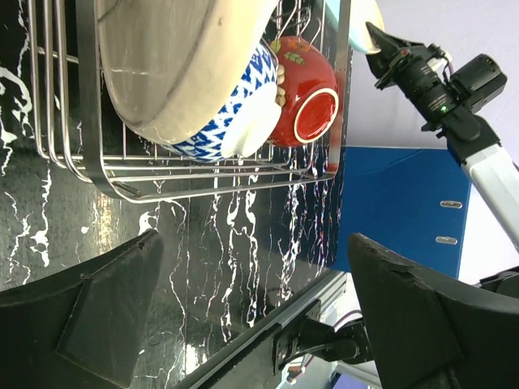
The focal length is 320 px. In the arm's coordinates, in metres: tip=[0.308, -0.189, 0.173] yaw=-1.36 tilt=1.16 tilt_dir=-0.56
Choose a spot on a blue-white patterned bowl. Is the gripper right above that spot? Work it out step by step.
Blue-white patterned bowl: pixel (244, 123)
Spot straight below the gripper: (73, 203)
Gap right in the image ≈ 0.070 m
Gap up in the image ≈ 0.060 m
Image right, in the arm's axes = (cos(yaw), sin(yaw)) = (cos(-1.36), sin(-1.36)) = (0.209, -0.978)
Image up, in the arm's axes = (-sin(yaw), cos(yaw)) = (0.978, 0.209)
Move = gap right × image right + gap up × image up = 0.070 × (0.209, -0.978) + 0.060 × (0.978, 0.209) = (0.073, -0.056) m
Target = tip + move = (0.308, -0.189) + (0.073, -0.056) = (0.381, -0.245) m
Length of the move = √(0.073² + (-0.056)²) = 0.092 m
Lined up (within 0.02 m)? 0.092 ≥ 0.02, so no
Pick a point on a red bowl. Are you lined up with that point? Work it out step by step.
Red bowl: pixel (306, 96)
Spot straight below the gripper: (73, 203)
Gap right in the image ≈ 0.162 m
Gap up in the image ≈ 0.091 m
Image right, in the arm's axes = (cos(yaw), sin(yaw)) = (cos(-1.36), sin(-1.36)) = (0.209, -0.978)
Image up, in the arm's axes = (-sin(yaw), cos(yaw)) = (0.978, 0.209)
Move = gap right × image right + gap up × image up = 0.162 × (0.209, -0.978) + 0.091 × (0.978, 0.209) = (0.123, -0.139) m
Target = tip + move = (0.308, -0.189) + (0.123, -0.139) = (0.431, -0.328) m
Length of the move = √(0.123² + (-0.139)²) = 0.186 m
Lined up (within 0.02 m)? 0.186 ≥ 0.02, so no
